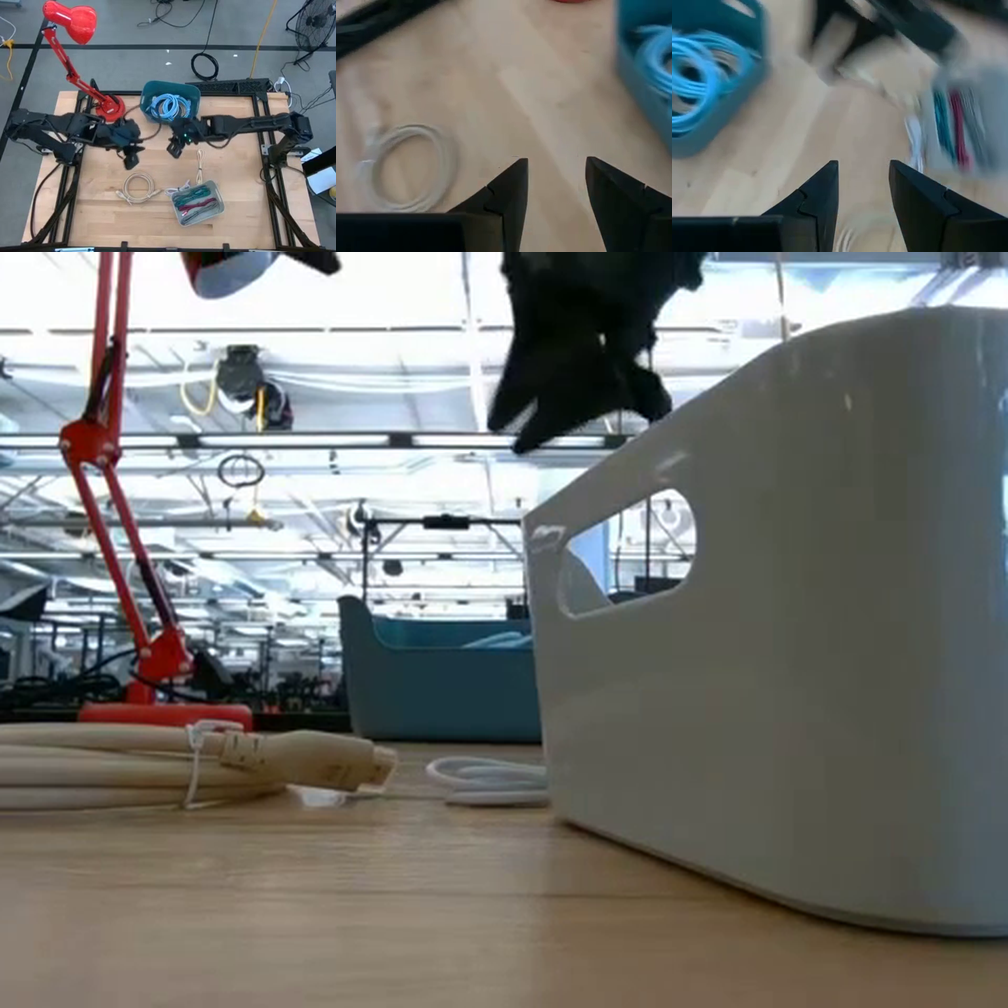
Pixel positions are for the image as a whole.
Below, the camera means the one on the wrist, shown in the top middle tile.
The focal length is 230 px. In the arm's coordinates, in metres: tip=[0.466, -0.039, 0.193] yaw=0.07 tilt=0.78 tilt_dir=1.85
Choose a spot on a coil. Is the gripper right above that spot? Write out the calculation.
Coil: pixel (408, 164)
Spot straight below the gripper: (574, 200)
Offset right in the picture ≈ -0.235 m
Offset up in the picture ≈ 0.052 m
Picture right, in the arm's axes = (cos(yaw), sin(yaw)) = (cos(0.07), sin(0.07)) = (0.998, 0.070)
Picture up, in the arm's axes = (-sin(yaw), cos(yaw)) = (-0.070, 0.998)
Move = offset right × picture right + offset up × picture up = -0.235 × (0.998, 0.070) + 0.052 × (-0.070, 0.998) = (-0.238, 0.035) m
Goal = tip + move = (0.466, -0.039) + (-0.238, 0.035) = (0.228, -0.004) m
Distance to move = √((-0.238)² + 0.035²) = 0.241 m
Lined up (within 0.02 m)? 0.241 ≥ 0.02, so no
